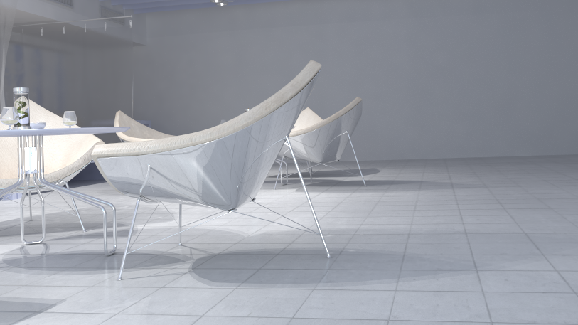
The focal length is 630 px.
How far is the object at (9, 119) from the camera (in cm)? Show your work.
Edges: (9, 106), (9, 130)
True size ≈ 9.1 cm
Size in the image = 130 − 106 = 24 px
Depth = focal length × true size / size in the image = 630 × 9.1 / 24 = 238.9 cm
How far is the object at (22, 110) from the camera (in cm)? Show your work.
Edges: (21, 87), (21, 129)
True size ≈ 17.9 cm
Size in the image = 129 − 87 = 42 px
Depth = focal length × true size / size in the image = 630 × 17.9 / 42 = 268.5 cm
